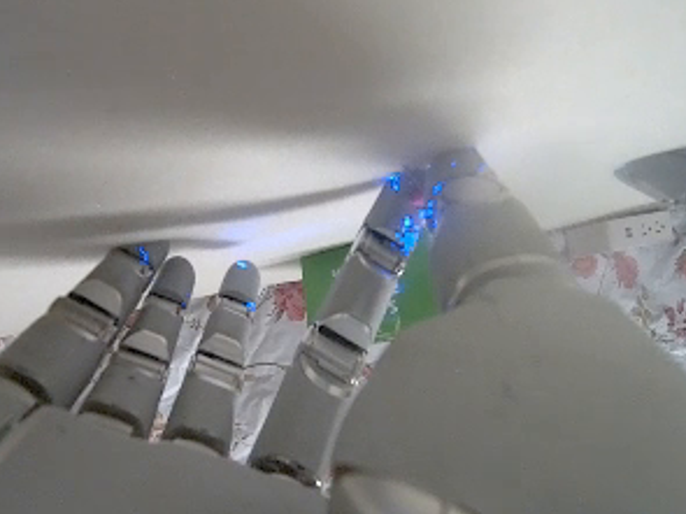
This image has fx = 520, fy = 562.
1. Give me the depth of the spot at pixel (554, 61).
12.1 cm
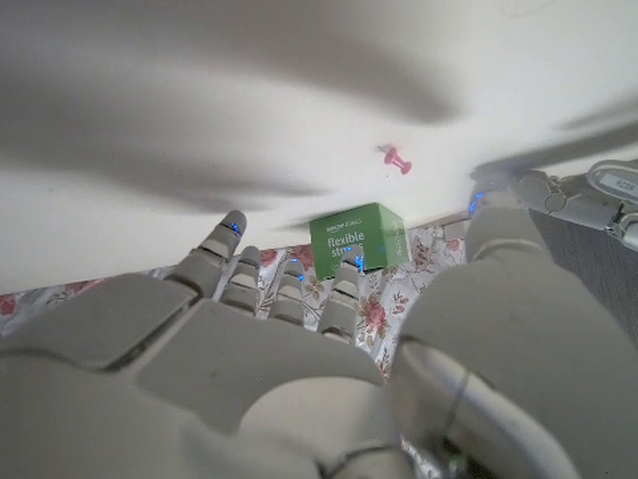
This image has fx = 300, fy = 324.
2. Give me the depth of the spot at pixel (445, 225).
88.4 cm
